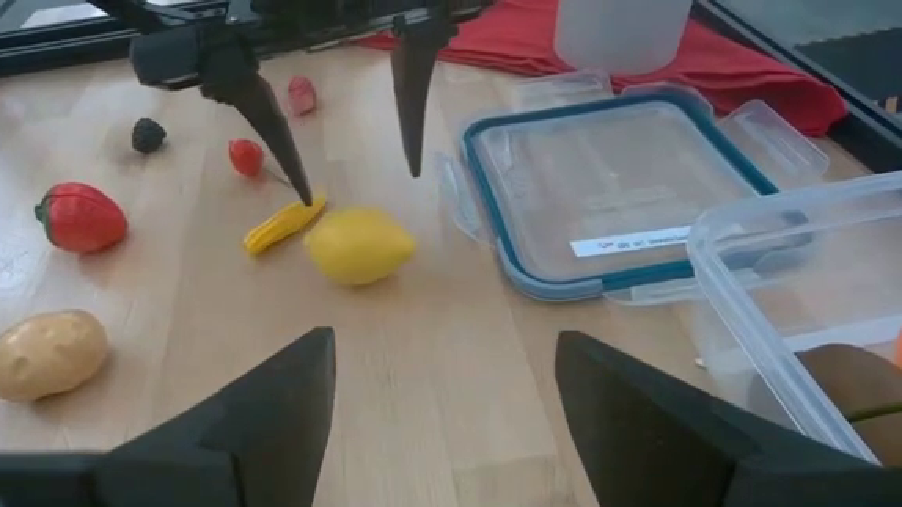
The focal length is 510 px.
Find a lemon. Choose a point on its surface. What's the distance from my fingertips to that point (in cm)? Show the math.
Where the fingertips would meet: pixel (449, 368), depth ≈ 10.9 cm
Lemon: pixel (359, 245), depth ≈ 27.2 cm
Ahead = object depth − fingertip depth = 27.2 − 10.9 = 16.3 cm
Right of the fingertips ≈ -3.2 cm
Down from the fingertips ≈ -3.7 cm
Total distance = √(ahead² + right² + down²) = √(16.3² + (-3.2)² + (-3.7)²) = 17.0 cm
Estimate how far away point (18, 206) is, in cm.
38.2
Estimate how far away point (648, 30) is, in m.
0.375
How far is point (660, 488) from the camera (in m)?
0.072
